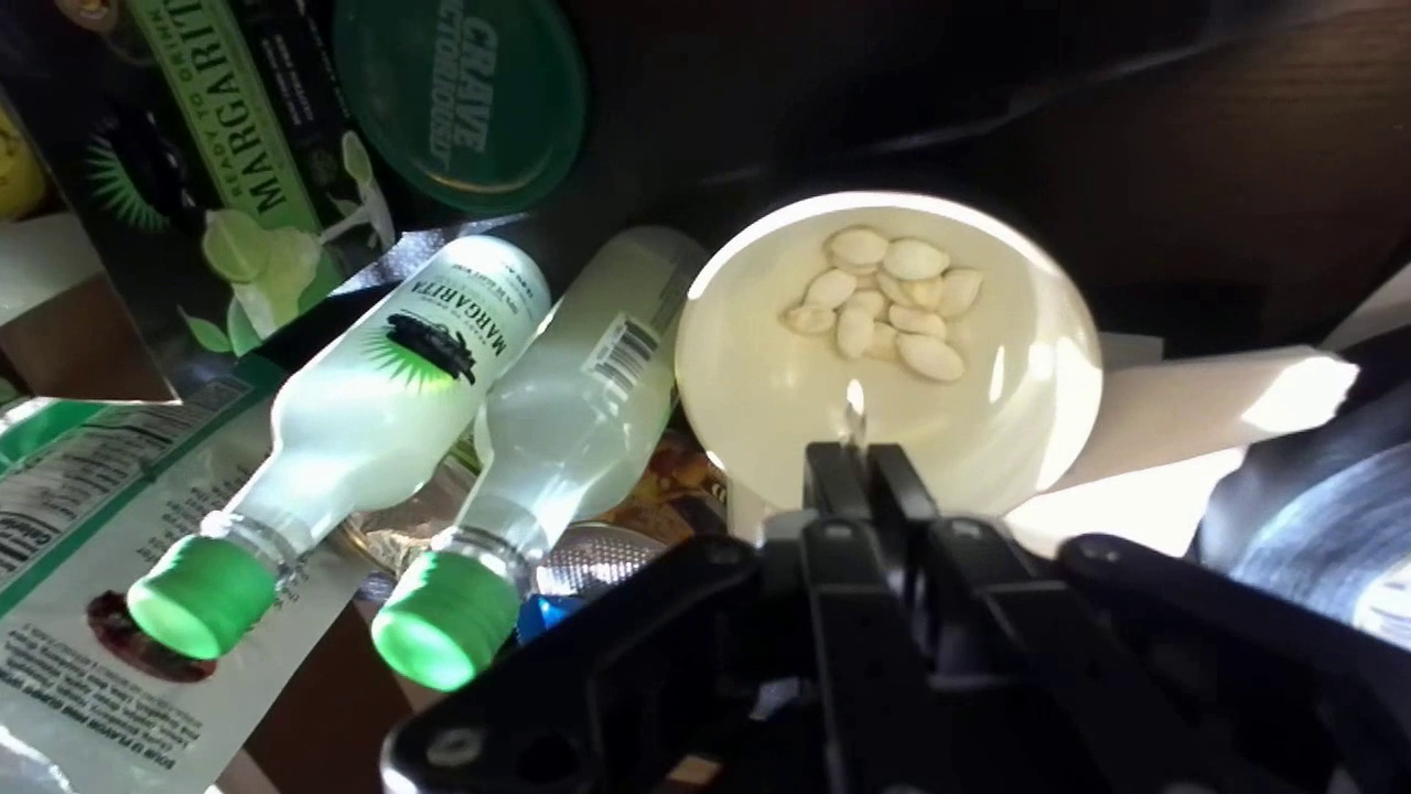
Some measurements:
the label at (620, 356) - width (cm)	1.5
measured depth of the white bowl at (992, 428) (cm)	24.7
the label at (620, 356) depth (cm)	21.7
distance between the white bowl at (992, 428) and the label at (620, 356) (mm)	116
